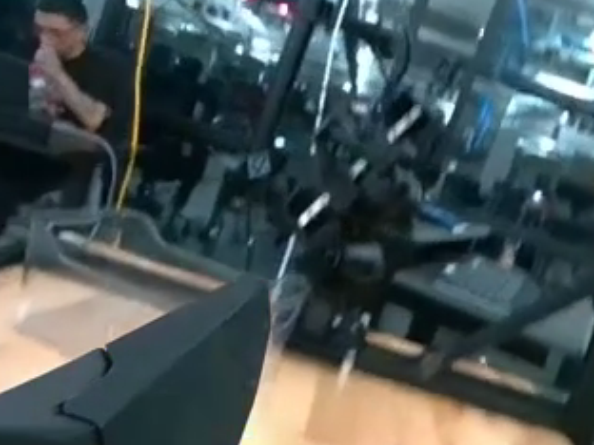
(1) From where this photo was taken, how far away is the point at (381, 174)? A rough figure will do. Answer in a sentence.
Solution: The camera is 67 cm from the point at (381, 174).
(2) farther from camera: the point at (320, 392) than the point at (438, 333)?
Solution: no
(3) Which one is less deep in the scene, the point at (178, 2) or the point at (107, 328)? Tell me briefly.
Solution: The point at (107, 328), I think.
(4) Find the depth of the point at (88, 193). A rough figure will do. Tell me briefly.
Solution: Roughly 232 cm from the viewpoint.
(5) The point at (134, 147) is how far from the camera? A rough figure will do. Tell me briefly.
Solution: Estimated at 250 cm.
